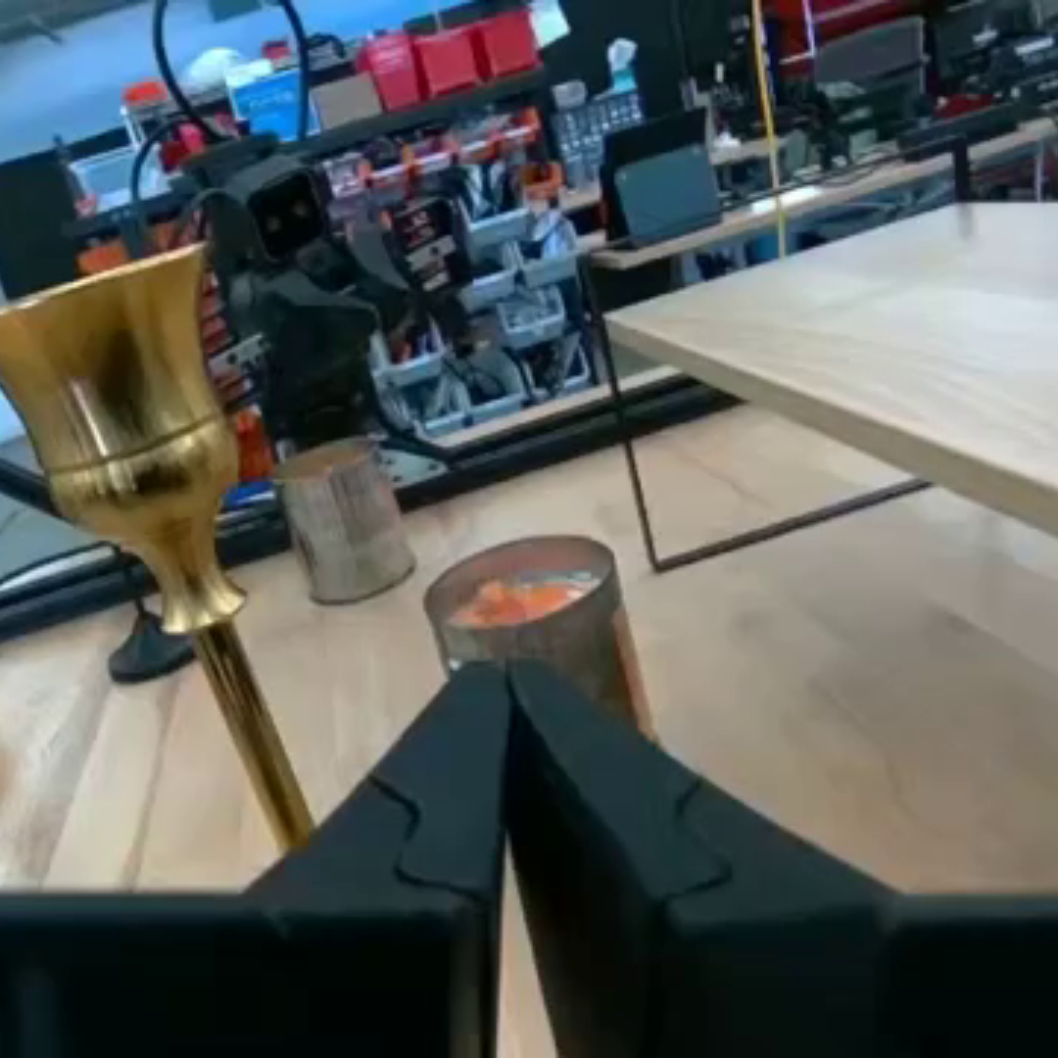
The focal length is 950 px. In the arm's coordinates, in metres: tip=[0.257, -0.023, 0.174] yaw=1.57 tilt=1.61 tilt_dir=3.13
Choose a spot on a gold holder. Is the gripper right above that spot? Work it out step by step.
Gold holder: at (86, 351)
Spot straight below the gripper: below the picture
Offset right in the picture ≈ -0.033 m
Offset up in the picture ≈ 0.009 m
Picture right, in the arm's axes = (cos(yaw), sin(yaw)) = (cos(1.57), sin(1.57)) = (0.001, 1.000)
Picture up, in the arm's axes = (-sin(yaw), cos(yaw)) = (-1.000, 0.001)
Move = offset right × picture right + offset up × picture up = -0.033 × (0.001, 1.000) + 0.009 × (-1.000, 0.001) = (-0.009, -0.033) m
Target = tip + move = (0.257, -0.023) + (-0.009, -0.033) = (0.248, -0.056) m
Distance to move = √((-0.009)² + (-0.033)²) = 0.034 m
Lined up (within 0.02 m)? 0.034 ≥ 0.02, so no
